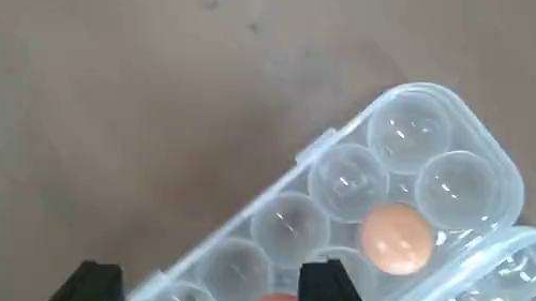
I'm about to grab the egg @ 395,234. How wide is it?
Approx. 4.1cm.
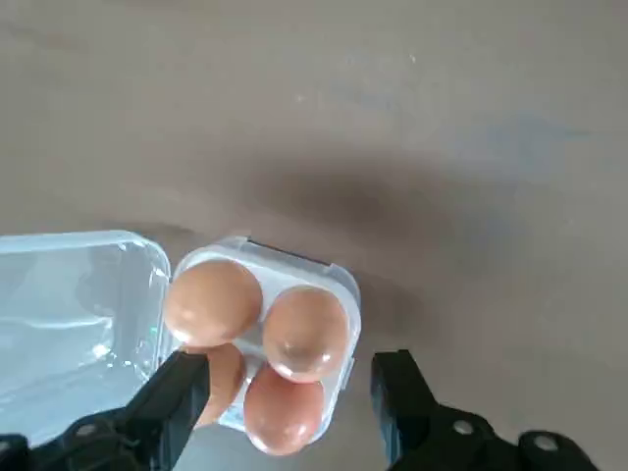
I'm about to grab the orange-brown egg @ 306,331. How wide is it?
Approx. 4.2cm.
